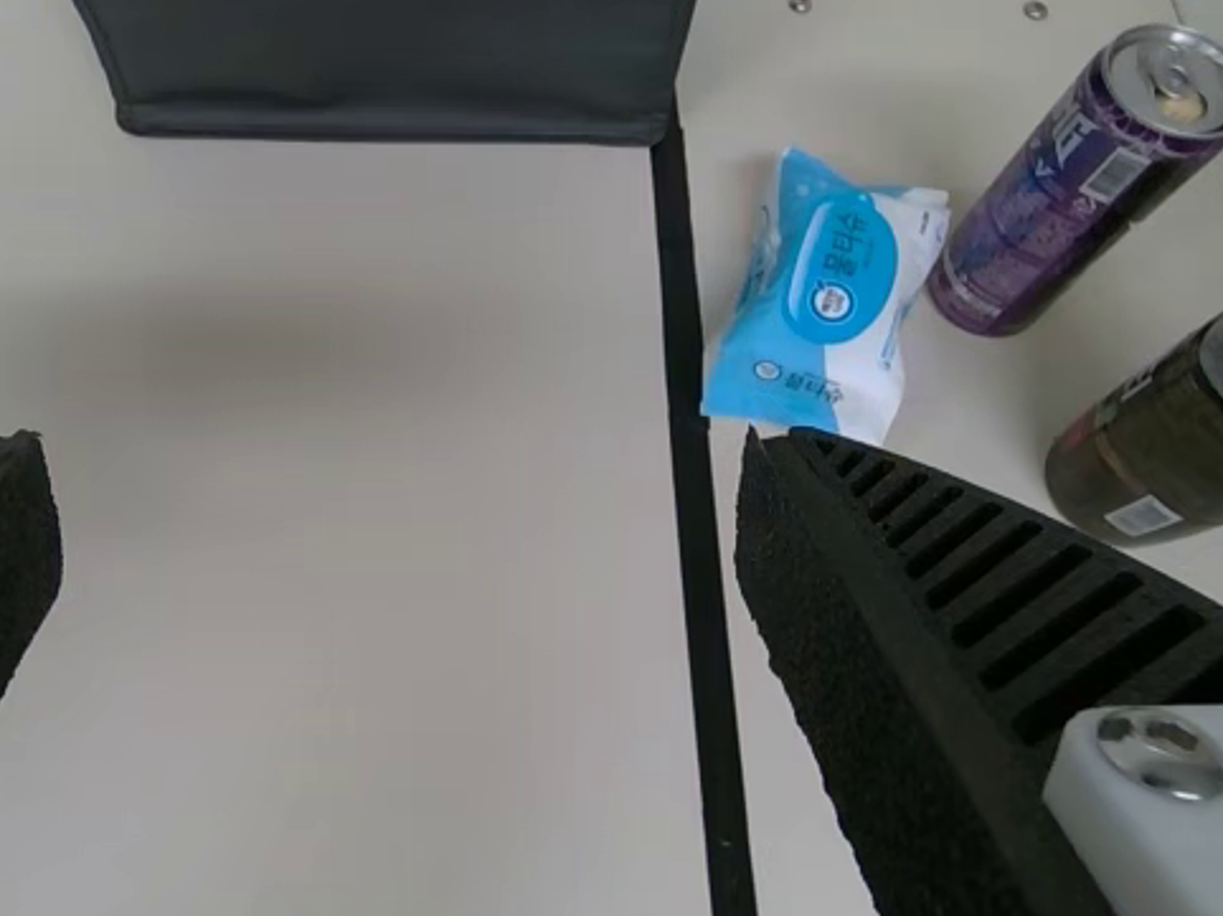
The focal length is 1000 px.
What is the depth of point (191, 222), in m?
0.522
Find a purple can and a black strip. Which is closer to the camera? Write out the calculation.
Purple can: pixel (1158, 105), depth ≈ 37.4 cm
Black strip: pixel (673, 204), depth ≈ 53.2 cm
Depths: 37.4 < 53.2
Closer to the camera: purple can
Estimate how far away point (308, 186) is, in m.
0.533
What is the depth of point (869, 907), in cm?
39.0
